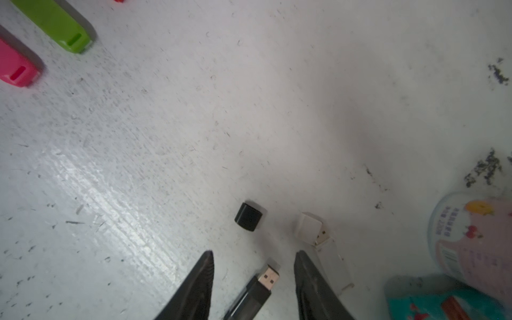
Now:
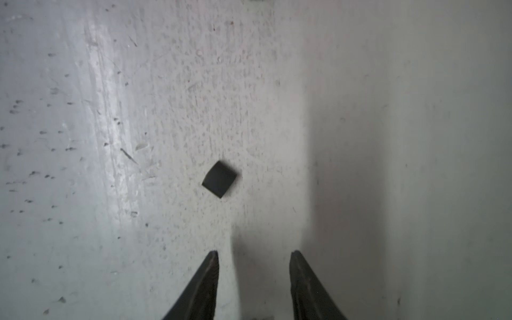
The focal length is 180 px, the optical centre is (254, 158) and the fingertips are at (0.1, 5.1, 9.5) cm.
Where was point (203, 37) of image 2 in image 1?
[68, 104]
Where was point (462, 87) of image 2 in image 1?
out of view
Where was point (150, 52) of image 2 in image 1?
[40, 142]
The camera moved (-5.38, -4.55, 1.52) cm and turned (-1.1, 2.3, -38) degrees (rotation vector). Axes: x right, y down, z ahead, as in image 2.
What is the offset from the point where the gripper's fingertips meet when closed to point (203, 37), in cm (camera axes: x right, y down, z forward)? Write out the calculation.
Same point in image 1: (68, 104)
Lens distortion: small
Without the rotation = (68, 104) rotated by (1.1, -2.3, 38) degrees = (129, -13)
Parallax in x = 129 − 203 = -74 px
Pixels from centre = 129 − 254 = -125 px
Depth = (focal length × move right − pixels from centre × move ahead) ÷ parallax = (180 × (-5.38) − (-125) × 1.52) ÷ (-74) = (-968.4 − (-190)) ÷ (-74) = -778.4 ÷ (-74) = 10.5 cm
Right of the camera ≈ -3.0 cm
Down from the camera ≈ -6.6 cm
Offset = (right, down, depth) − fingertips = (-3.0, -6.6, 10.5) − (0.1, 5.1, 9.5) = (-3.1, -11.7, 1.0) cm
Between the fingers? no
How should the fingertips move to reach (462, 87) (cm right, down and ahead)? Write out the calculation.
Same point in image 1: out of view, so can't triangulate
Estimated depth ≈ 13.7 cm
Right of the camera ≈ 15.9 cm
Down from the camera ≈ -5.1 cm
Offset = (right, down, depth) − fingertips = (15.9, -5.1, 13.7) − (0.1, 5.1, 9.5) = (15.8, -10.2, 4.2) cm
Between the fingers? no
